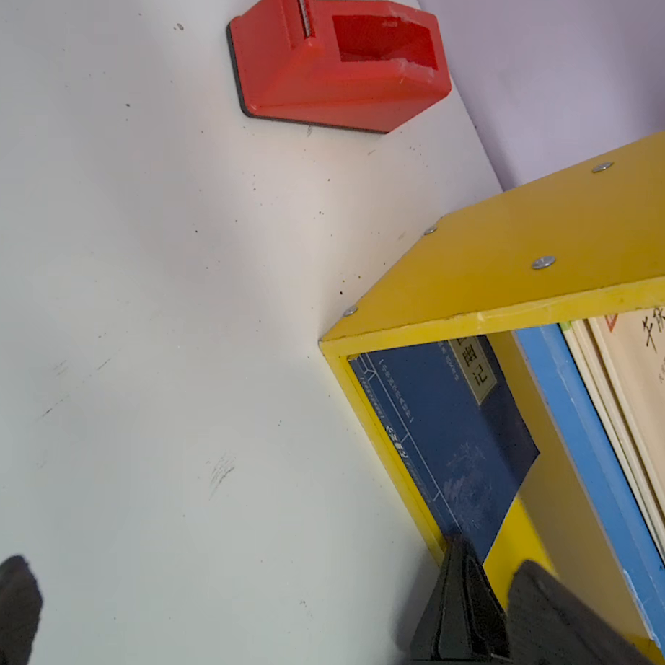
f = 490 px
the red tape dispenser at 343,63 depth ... 0.30 meters
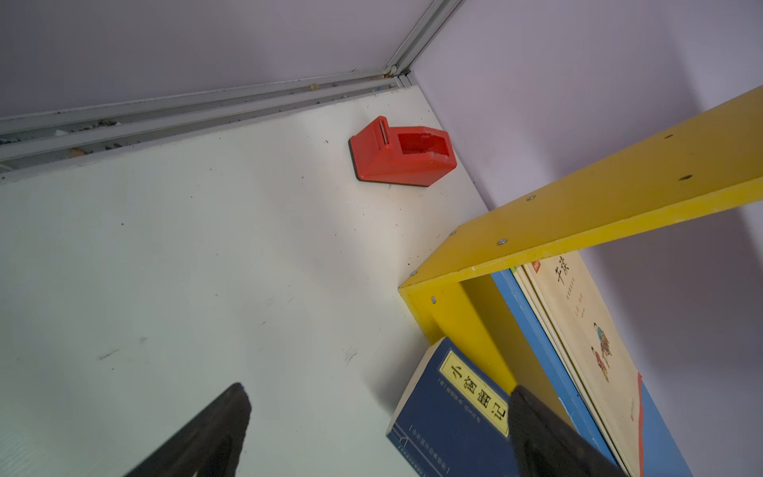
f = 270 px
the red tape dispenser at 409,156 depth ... 0.36 meters
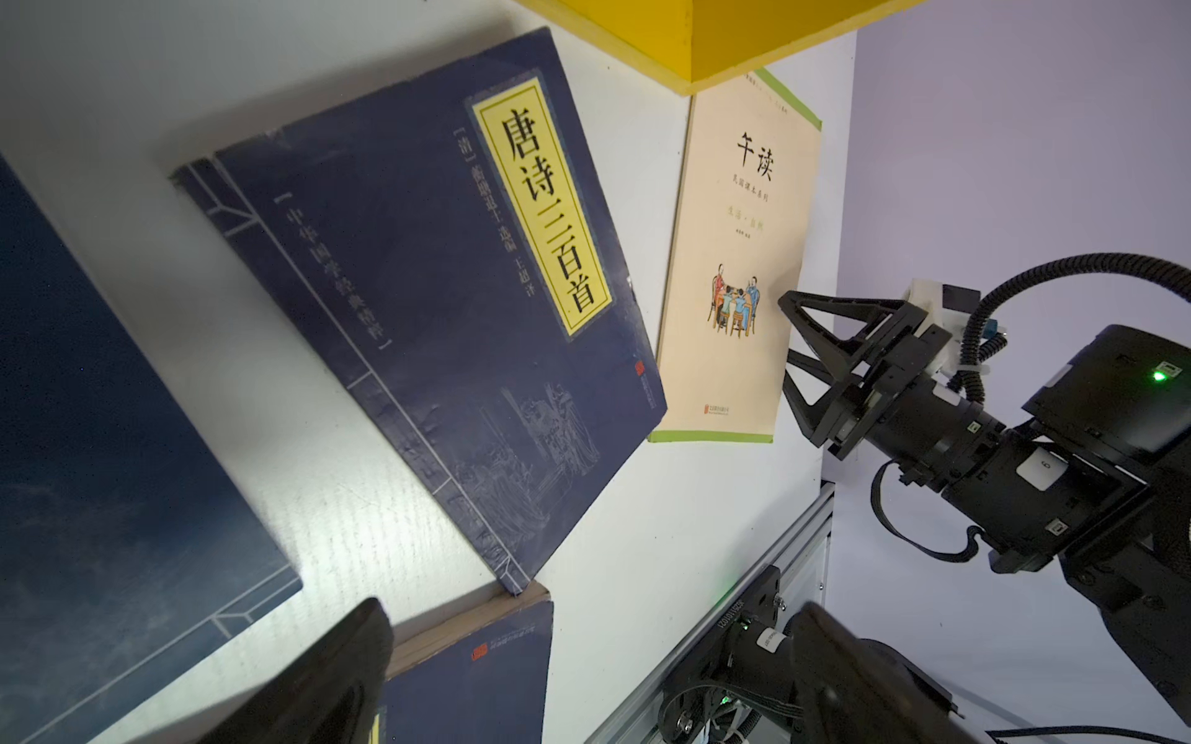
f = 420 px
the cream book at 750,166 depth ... 0.31 meters
